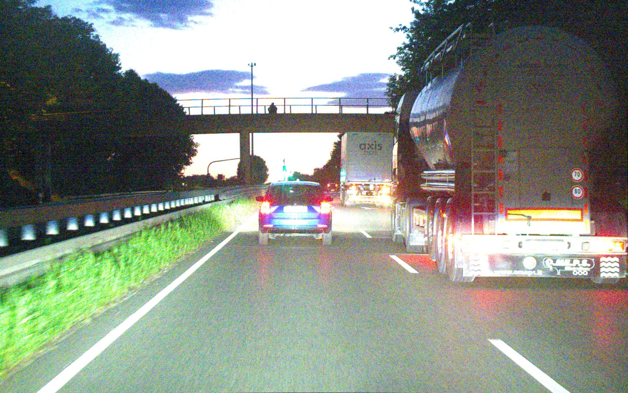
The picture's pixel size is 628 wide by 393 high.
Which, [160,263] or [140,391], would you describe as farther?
[160,263]

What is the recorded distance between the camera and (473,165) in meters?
17.2

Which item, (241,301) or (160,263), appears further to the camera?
(160,263)

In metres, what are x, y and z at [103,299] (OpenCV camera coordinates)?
(-2.29, 1.17, 12.35)

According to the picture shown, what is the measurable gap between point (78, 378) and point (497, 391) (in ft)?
10.1

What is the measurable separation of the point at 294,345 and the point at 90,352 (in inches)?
72.2

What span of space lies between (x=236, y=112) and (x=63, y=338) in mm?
63631

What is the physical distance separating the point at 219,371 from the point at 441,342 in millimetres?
2504

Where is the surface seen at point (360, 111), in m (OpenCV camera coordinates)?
(3.16, -5.26, 72.97)

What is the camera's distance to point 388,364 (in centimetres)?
906

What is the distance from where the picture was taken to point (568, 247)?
49.5 ft

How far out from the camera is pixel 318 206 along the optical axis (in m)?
24.1

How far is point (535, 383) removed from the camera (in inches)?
324

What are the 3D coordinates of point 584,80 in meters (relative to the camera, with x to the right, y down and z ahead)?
(3.75, -1.53, 15.42)

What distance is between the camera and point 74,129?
247ft

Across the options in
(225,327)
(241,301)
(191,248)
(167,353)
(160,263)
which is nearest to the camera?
(167,353)

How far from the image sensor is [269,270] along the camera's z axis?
18.0 metres

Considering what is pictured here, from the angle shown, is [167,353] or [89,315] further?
[89,315]

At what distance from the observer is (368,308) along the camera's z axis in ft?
42.0

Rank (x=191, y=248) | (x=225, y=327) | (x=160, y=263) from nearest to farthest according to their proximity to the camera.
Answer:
(x=225, y=327) < (x=160, y=263) < (x=191, y=248)

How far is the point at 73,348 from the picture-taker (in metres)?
9.70

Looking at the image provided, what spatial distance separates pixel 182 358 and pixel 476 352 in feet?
8.23

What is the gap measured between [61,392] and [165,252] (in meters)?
10.0
